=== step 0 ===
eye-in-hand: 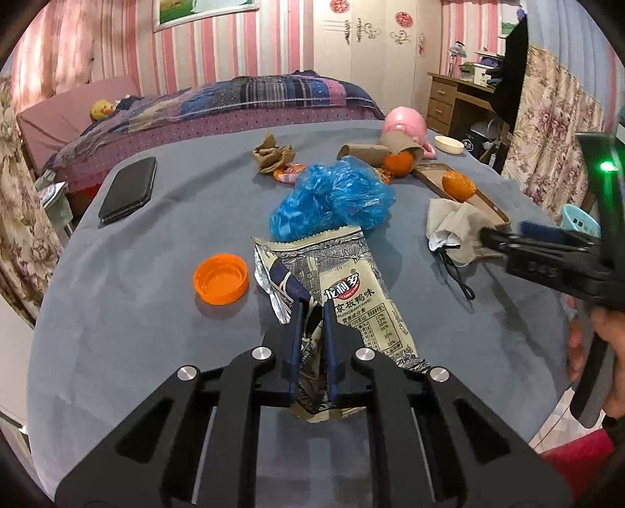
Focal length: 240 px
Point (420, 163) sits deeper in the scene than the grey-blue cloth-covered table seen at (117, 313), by 17 centimeters.
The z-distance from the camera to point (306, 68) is 231 centimeters.
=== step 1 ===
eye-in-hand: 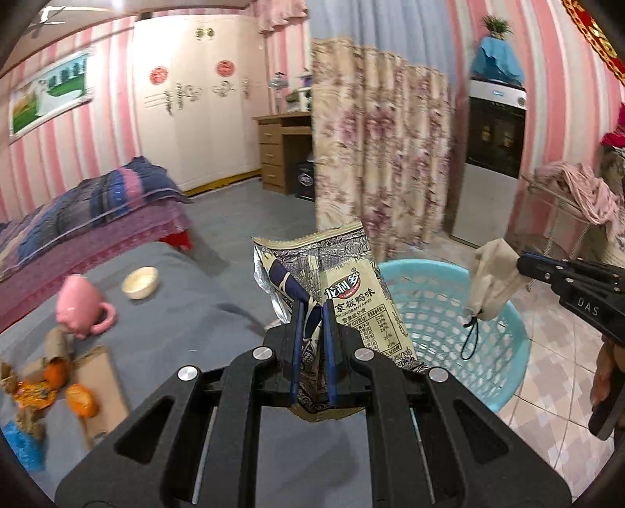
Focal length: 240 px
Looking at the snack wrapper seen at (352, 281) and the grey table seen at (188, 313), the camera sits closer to the snack wrapper.
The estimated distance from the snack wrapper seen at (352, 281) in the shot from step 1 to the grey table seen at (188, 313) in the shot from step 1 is 23 centimeters.
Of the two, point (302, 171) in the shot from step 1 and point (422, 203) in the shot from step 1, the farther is point (302, 171) in the shot from step 1.
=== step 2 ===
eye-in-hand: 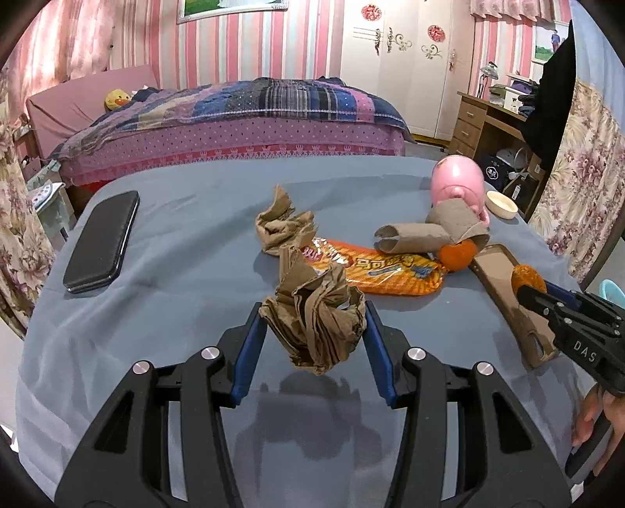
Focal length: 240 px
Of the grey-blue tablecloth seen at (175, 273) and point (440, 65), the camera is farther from point (440, 65).
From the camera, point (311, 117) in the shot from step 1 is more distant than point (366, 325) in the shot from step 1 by 150 centimeters.
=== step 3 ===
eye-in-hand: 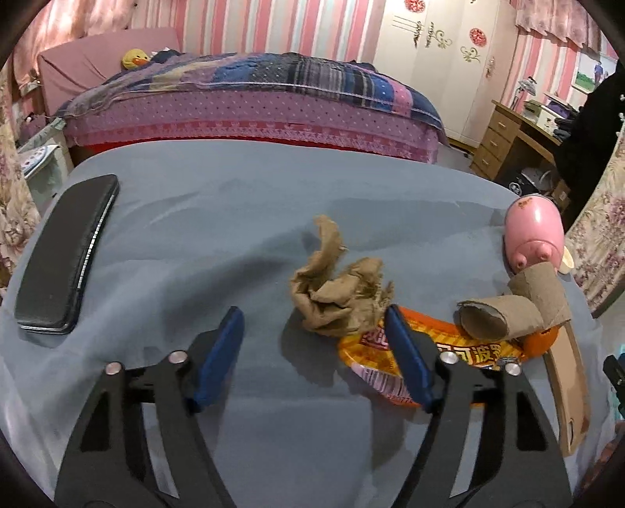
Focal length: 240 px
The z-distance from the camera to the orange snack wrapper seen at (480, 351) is 11 centimeters.
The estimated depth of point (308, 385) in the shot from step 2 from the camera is 13 centimeters.
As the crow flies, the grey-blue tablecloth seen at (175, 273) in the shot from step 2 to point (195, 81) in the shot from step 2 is 314 centimeters.
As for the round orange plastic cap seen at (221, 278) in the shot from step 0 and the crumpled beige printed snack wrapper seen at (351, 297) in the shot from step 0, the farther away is the round orange plastic cap.
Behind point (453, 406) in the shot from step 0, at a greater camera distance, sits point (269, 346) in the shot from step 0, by 4 centimeters.
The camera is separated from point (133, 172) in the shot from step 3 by 18 centimeters.
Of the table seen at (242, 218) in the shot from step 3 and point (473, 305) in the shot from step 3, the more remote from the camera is the table seen at (242, 218) in the shot from step 3.
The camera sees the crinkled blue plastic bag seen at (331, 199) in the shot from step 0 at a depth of 18 centimeters.
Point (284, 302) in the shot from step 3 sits 13 centimeters from the camera.
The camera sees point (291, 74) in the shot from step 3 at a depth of 79 centimeters.
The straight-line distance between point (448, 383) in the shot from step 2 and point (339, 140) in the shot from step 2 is 112 centimeters.
